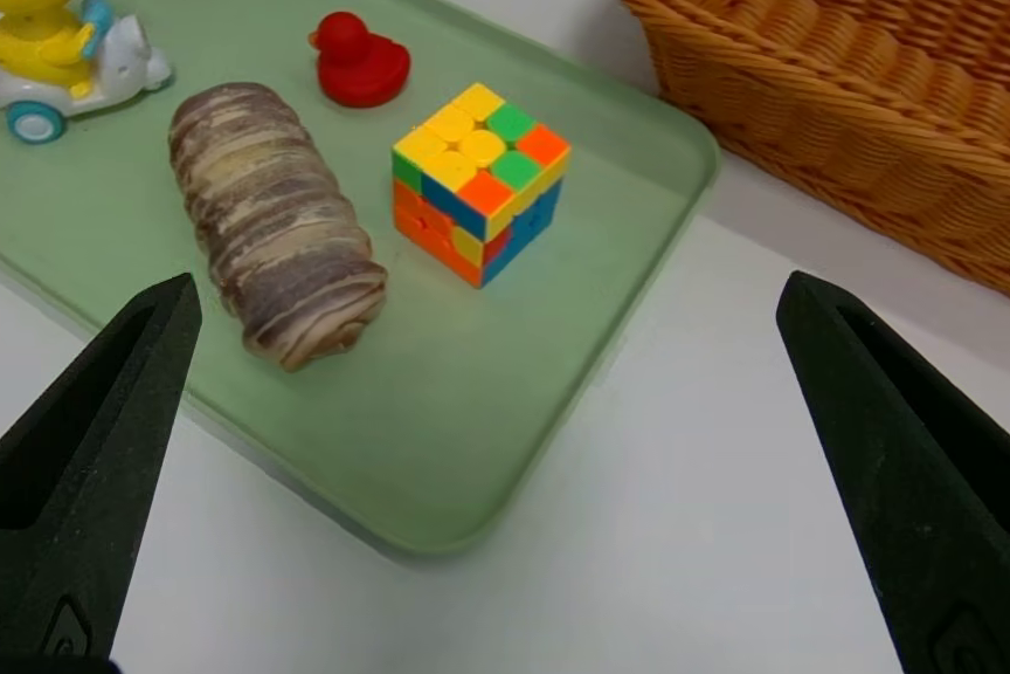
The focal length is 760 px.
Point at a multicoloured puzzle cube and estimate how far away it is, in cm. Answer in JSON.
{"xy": [479, 159], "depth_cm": 31.7}
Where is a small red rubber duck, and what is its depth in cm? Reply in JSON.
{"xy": [365, 60], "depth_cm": 39.0}
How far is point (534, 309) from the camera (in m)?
0.347
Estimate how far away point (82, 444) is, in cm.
8.3
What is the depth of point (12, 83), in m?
0.366
